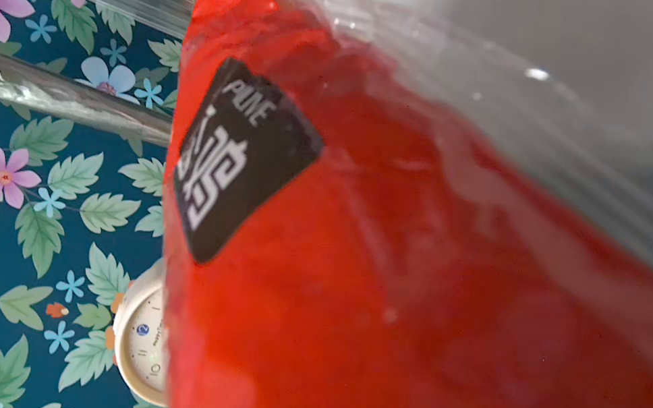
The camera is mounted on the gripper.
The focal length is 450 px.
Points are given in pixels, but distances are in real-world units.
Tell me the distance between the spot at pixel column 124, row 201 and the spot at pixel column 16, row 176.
124 mm
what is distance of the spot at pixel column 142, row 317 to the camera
369 mm
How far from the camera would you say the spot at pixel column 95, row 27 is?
535 mm
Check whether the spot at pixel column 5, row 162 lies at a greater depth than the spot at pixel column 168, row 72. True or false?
false
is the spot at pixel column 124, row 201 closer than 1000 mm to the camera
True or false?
true
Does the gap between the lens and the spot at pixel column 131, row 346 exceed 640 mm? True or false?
false
